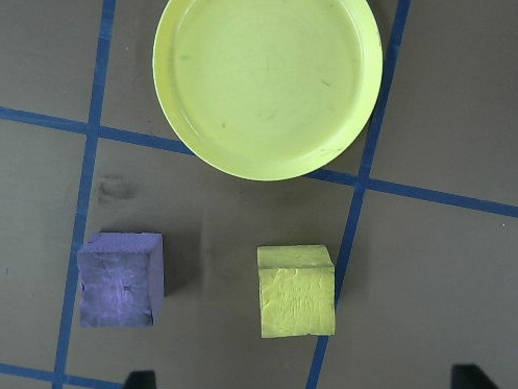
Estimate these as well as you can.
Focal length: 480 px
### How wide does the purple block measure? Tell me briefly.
Somewhere near 7.0 centimetres.

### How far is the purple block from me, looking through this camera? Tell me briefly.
It's 37.6 centimetres away.

